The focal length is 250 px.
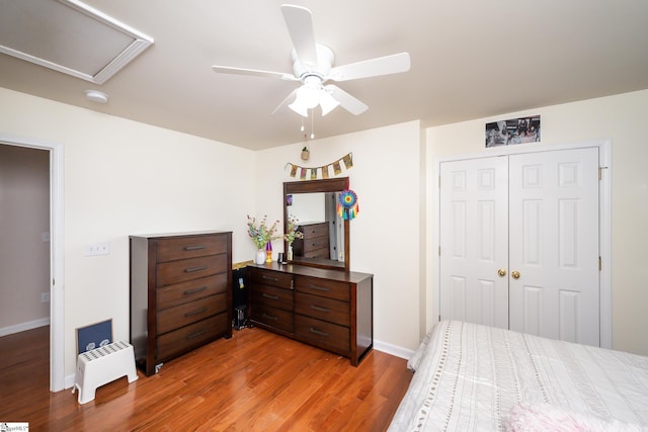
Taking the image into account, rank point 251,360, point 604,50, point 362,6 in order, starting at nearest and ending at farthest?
point 362,6 → point 604,50 → point 251,360

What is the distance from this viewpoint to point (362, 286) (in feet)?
8.52

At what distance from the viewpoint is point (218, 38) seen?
1339 millimetres

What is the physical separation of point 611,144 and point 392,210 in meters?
1.80

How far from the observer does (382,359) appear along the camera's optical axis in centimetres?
257

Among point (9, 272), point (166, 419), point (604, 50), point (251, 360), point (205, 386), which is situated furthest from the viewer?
point (9, 272)

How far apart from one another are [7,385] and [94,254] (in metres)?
1.19

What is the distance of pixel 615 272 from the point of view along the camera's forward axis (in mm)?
2031

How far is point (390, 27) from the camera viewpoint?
1255 mm

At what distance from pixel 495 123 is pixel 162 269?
346 centimetres

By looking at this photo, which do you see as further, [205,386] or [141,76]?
[205,386]

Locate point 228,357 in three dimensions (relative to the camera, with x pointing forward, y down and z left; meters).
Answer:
(2.56, 1.45, 0.98)

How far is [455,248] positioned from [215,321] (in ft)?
8.97

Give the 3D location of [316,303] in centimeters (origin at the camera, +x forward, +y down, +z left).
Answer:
(269, 93, 8)

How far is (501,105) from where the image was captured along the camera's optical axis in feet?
7.16

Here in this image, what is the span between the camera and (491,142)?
2.45 metres

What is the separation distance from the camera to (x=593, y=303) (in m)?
2.10

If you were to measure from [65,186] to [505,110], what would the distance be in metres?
3.95

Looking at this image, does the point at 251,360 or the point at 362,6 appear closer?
the point at 362,6

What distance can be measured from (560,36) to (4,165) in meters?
5.36

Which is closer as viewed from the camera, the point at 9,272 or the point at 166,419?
the point at 166,419

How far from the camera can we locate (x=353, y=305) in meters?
2.45

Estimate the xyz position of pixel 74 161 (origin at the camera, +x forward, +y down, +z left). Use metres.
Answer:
(2.21, -0.48, 2.19)
